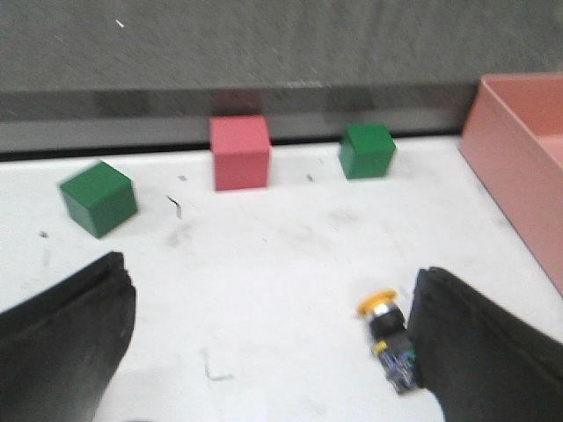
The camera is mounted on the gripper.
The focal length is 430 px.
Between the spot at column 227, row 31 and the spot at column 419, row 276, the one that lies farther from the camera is the spot at column 227, row 31.
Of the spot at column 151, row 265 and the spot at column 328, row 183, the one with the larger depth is the spot at column 328, row 183.
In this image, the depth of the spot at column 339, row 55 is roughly 52.6 centimeters.
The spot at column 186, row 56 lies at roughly 49.4 centimeters from the camera.
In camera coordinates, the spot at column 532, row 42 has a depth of 59.6 centimeters.
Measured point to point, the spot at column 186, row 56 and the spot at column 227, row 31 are 8.1 centimeters apart.
